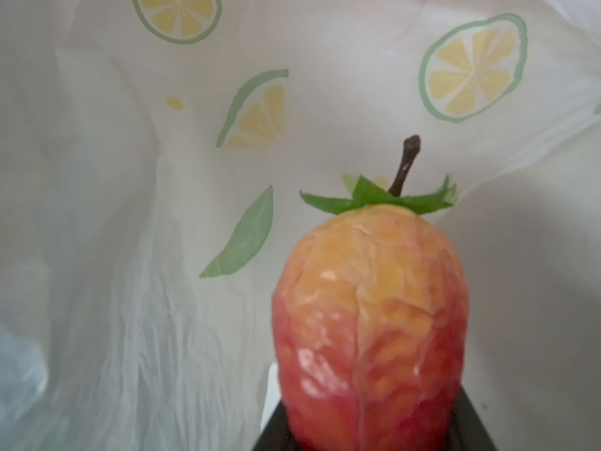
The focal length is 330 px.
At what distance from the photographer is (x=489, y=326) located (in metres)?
0.143

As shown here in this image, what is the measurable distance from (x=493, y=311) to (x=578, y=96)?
10.6 cm

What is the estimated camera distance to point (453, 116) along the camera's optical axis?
0.166 m

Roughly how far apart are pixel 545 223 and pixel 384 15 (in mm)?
155

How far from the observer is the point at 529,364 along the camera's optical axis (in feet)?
0.434

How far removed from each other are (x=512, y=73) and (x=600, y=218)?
8.1 centimetres

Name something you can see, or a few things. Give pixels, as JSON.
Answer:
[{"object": "red-yellow fruit", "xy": [370, 328]}]

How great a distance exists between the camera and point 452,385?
2.98 inches

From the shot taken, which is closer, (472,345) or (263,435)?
(263,435)

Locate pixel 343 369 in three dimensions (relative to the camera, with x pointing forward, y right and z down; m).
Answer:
(0.076, 0.010, 0.030)

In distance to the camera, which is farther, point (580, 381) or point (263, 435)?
point (580, 381)

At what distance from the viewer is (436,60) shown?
0.579ft

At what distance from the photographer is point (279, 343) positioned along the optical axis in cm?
8.6

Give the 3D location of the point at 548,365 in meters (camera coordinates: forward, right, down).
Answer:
(0.129, 0.106, 0.056)

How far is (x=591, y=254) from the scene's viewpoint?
12.5cm

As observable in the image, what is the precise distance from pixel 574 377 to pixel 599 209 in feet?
0.223

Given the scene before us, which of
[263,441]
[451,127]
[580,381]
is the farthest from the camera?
[451,127]

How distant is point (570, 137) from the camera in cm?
13.4
